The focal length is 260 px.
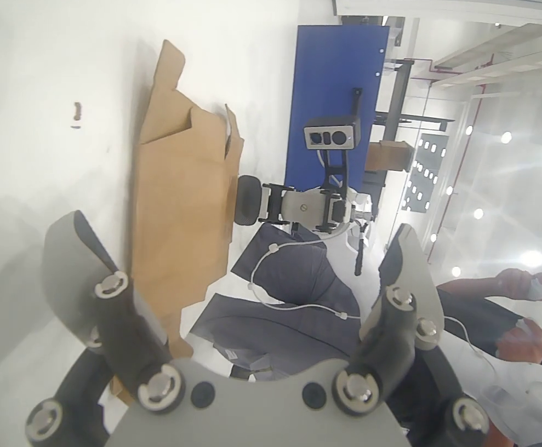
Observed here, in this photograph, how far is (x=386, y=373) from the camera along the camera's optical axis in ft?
0.209

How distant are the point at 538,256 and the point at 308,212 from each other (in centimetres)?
663.7

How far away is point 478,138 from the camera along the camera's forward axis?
6322 millimetres

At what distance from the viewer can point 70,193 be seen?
115mm

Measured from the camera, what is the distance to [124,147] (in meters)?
0.141

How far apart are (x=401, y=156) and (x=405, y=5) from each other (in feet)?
21.560

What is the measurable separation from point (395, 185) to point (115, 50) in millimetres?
7188

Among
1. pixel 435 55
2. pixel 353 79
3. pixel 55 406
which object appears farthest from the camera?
pixel 435 55

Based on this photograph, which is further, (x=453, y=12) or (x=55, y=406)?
(x=453, y=12)

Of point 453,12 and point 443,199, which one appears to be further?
point 443,199

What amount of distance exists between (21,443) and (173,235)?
5.18 inches

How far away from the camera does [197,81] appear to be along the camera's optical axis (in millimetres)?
200

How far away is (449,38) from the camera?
6026 mm

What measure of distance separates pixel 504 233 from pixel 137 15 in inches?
283.27

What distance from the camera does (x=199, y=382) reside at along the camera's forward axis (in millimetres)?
62

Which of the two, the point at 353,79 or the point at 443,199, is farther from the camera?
the point at 443,199

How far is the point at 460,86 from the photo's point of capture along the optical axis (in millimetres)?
6629

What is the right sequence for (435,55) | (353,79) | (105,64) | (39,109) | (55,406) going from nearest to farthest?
(55,406), (39,109), (105,64), (353,79), (435,55)

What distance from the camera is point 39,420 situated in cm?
6.1

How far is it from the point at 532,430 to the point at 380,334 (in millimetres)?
618

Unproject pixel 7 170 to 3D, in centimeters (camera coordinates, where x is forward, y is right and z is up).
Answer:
(8.8, -9.7, 1.9)

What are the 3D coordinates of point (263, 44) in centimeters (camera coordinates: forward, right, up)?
(33.4, -1.0, 23.7)

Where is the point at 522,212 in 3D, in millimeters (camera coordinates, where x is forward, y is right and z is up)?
(5130, 5036, 216)
